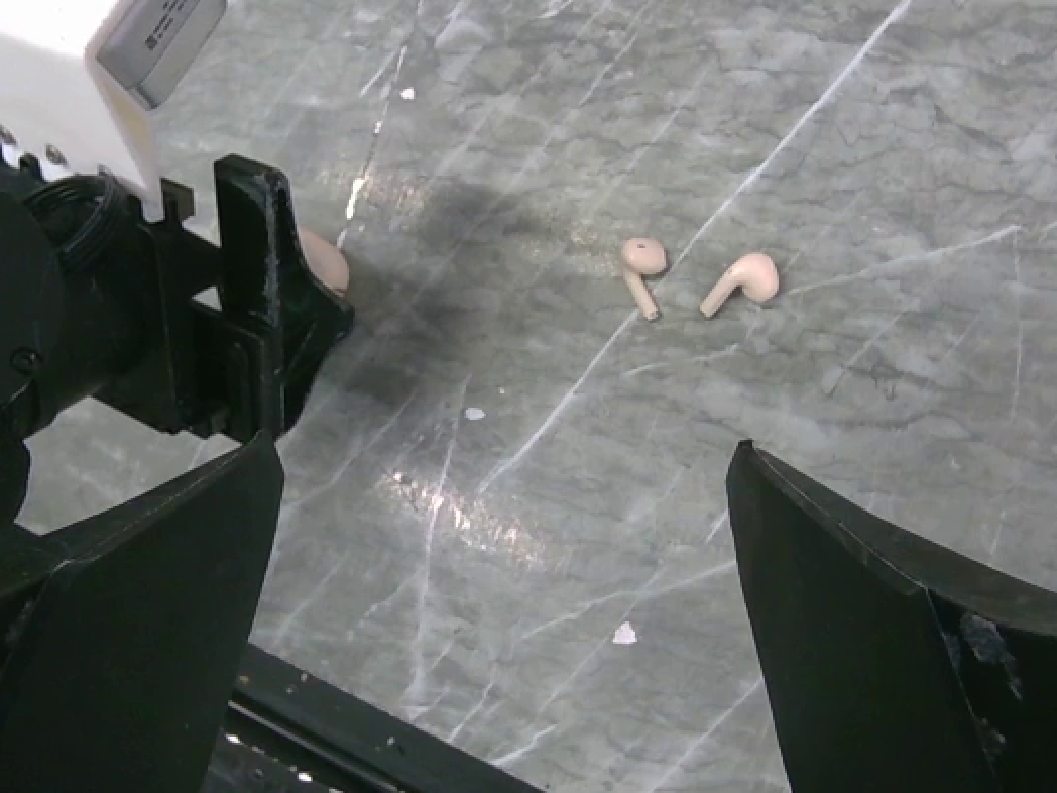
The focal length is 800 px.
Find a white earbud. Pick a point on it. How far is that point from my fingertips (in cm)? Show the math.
Where the fingertips would meet: pixel (500, 463), depth ≈ 14.9 cm
White earbud: pixel (753, 273), depth ≈ 29.2 cm
Forward = object depth - fingertip depth = 29.2 - 14.9 = 14.3 cm
Right of the fingertips ≈ 8.8 cm
Down from the fingertips ≈ -5.2 cm
Total distance = sqrt(forward^2 + right^2 + down^2) = sqrt(14.3^2 + 8.8^2 + (-5.2)^2) = 17.6 cm
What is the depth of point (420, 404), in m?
0.34
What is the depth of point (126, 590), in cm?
9.4
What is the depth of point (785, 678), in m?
0.12
